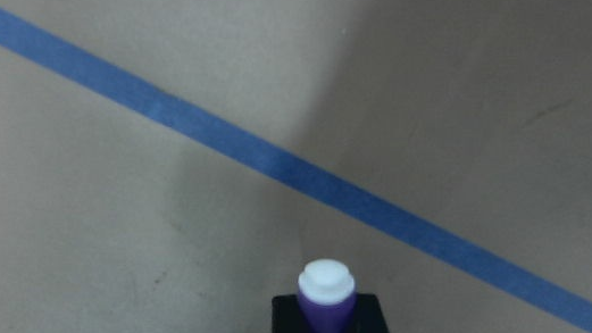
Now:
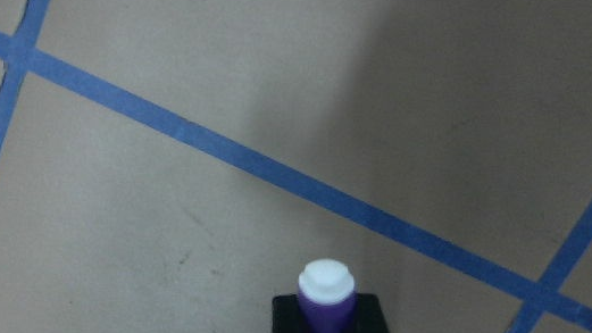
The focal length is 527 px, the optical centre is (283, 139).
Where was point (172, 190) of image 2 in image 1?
[144, 187]
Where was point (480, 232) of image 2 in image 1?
[558, 252]
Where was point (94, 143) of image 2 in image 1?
[34, 121]
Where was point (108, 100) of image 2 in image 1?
[52, 60]
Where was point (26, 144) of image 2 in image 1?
out of view
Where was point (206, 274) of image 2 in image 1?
[190, 296]
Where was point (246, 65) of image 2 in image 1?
[252, 15]
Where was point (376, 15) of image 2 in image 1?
out of view
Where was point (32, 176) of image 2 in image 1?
out of view
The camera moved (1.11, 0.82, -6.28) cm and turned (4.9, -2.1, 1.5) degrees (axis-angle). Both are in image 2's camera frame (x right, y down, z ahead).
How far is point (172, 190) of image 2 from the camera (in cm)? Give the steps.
Same point in image 1: (144, 187)
Lens distortion: small
Corrected for the turn = (144, 187) rotated by (-4.9, 2.1, -1.5) degrees = (165, 236)
Shift in y = 236 - 190 = 46 px
Pixels from centre = 236 - 139 = 97 px
Depth = (focal length * move down - pixels from centre * move ahead) / shift = (527 * 0.82 - 97 * (-6.28)) / 46 = (432.14 - (-609.16)) / 46 = 1041.3 / 46 = 22.6 cm
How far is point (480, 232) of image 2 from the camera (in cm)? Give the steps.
Same point in image 1: (558, 252)
Lens distortion: small
Corrected for the turn = (558, 252) rotated by (-4.9, 2.1, -1.5) degrees = (593, 295)
Shift in x = 593 - 480 = 113 px
Pixels from centre = 593 - 283 = 310 px
Depth = (focal length * move right - pixels from centre * move ahead) / shift = (527 * 1.11 - 310 * (-6.28)) / 113 = (584.97 - (-1946.8)) / 113 = 2531.77 / 113 = 22.4 cm
